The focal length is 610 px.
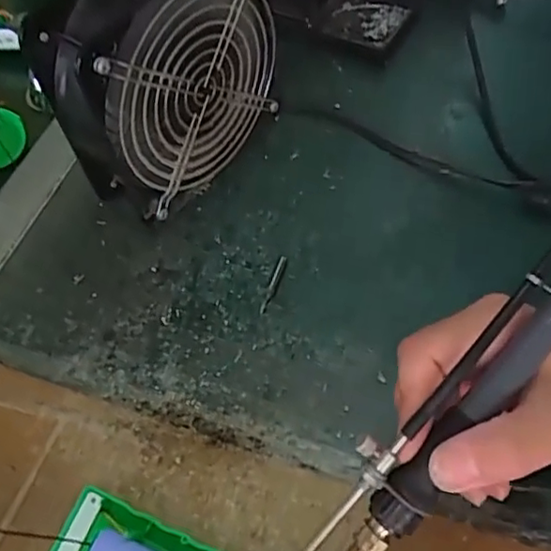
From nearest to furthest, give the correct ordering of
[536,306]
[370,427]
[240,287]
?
1. [536,306]
2. [370,427]
3. [240,287]

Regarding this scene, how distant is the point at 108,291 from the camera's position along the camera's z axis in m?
0.377

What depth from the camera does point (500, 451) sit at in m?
0.223

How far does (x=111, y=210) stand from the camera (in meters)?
0.402

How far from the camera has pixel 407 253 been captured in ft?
1.254

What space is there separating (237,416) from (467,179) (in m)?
0.212

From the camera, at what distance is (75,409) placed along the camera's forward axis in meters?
0.335

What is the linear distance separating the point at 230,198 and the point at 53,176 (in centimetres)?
12.3

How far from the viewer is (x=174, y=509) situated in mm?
308

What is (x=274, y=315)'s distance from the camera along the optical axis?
367mm

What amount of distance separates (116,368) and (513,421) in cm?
21.8

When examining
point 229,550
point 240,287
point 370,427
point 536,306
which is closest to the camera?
point 536,306

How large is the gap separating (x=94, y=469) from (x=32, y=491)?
0.032m

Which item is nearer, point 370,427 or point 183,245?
point 370,427

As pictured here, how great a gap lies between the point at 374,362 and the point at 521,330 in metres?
0.123

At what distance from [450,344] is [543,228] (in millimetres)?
193

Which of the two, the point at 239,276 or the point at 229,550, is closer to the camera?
the point at 229,550

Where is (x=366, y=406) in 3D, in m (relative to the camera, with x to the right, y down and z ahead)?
(0.049, 0.071, 0.336)

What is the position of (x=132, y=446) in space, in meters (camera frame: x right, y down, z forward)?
(-0.074, 0.089, 0.323)

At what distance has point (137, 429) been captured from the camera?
0.328 meters

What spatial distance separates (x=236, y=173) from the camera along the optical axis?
411 mm

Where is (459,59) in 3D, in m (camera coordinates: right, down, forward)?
(0.139, -0.163, 0.454)

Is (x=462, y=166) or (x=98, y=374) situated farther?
(x=462, y=166)
